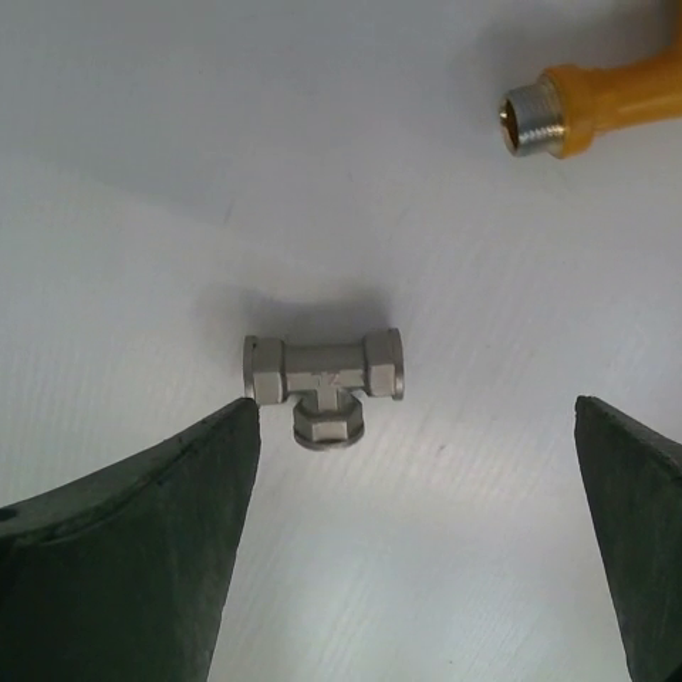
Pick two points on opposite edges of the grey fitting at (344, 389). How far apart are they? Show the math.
Real span ≈ 5.3 cm
Opposite edges: (247, 395), (402, 387)
Span in the image = √((402 − 247)² + (395 − 387)²) = 155 px
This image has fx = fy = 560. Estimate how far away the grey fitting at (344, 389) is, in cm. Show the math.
Distance from the camera = focal length × real span / span in the image = 560 × 5.3 / 155 = 19.1 cm
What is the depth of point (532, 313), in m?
0.217
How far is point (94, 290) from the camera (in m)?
0.185
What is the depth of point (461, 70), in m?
0.177
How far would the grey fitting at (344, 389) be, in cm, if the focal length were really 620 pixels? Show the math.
Distance from the camera = focal length × real span / span in the image = 620 × 5.3 / 155 = 21.2 cm
